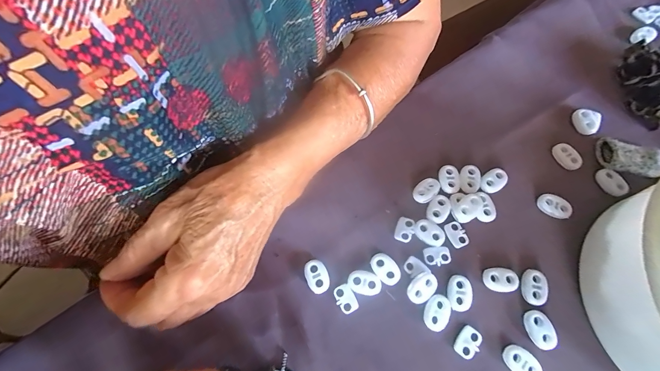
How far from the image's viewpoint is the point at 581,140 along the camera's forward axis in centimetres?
24.3

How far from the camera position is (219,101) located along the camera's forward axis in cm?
17.2

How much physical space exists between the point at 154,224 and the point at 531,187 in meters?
0.259

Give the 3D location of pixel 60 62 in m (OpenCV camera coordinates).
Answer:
(-0.105, -0.048, 0.120)

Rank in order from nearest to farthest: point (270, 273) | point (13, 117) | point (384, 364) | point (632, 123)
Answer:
point (13, 117), point (384, 364), point (270, 273), point (632, 123)

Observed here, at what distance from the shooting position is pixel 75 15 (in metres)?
0.114

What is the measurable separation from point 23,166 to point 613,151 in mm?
364

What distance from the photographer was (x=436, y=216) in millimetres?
222

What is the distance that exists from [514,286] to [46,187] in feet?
0.909

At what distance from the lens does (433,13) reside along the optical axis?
0.241 meters

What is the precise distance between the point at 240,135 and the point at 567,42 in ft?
1.017

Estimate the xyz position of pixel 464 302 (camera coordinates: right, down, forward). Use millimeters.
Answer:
(88, 77, 200)

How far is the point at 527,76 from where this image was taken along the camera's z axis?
269mm

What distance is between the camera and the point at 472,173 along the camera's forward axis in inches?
9.18

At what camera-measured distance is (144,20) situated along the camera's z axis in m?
0.129

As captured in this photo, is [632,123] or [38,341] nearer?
[38,341]

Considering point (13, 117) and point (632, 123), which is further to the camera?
point (632, 123)

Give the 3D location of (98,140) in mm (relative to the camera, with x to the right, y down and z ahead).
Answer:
(-110, -21, 144)

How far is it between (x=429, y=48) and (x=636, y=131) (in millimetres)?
177

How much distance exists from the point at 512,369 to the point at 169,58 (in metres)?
0.260

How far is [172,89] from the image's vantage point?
0.517 feet

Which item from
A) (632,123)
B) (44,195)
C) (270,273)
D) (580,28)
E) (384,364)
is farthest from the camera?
(580,28)

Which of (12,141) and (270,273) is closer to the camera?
(12,141)
